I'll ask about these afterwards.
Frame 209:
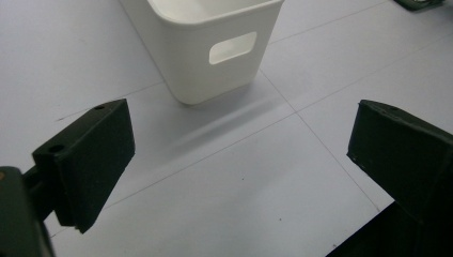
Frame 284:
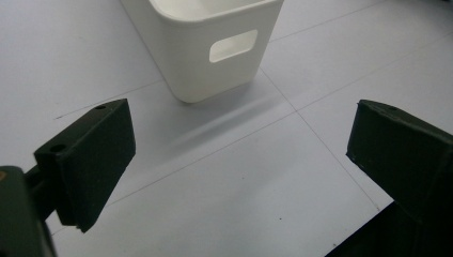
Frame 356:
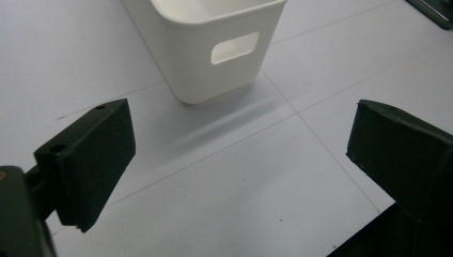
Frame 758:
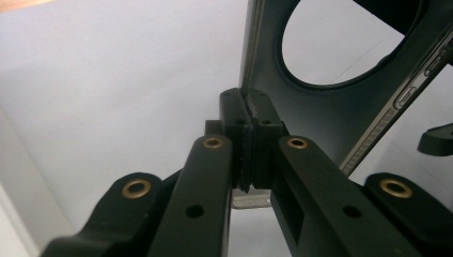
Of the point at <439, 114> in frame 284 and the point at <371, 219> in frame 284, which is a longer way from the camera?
the point at <439, 114> in frame 284

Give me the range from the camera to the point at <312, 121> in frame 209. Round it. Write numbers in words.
twenty-two centimetres

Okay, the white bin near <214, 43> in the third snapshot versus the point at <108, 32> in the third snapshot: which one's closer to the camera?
the white bin near <214, 43> in the third snapshot

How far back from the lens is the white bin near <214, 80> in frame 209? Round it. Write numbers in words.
twenty centimetres

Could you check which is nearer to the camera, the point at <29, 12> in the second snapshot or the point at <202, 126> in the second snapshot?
the point at <202, 126> in the second snapshot

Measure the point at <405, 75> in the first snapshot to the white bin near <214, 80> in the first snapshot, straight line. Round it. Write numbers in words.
twenty-three centimetres

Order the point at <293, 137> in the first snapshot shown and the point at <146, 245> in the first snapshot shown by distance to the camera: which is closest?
the point at <146, 245> in the first snapshot shown

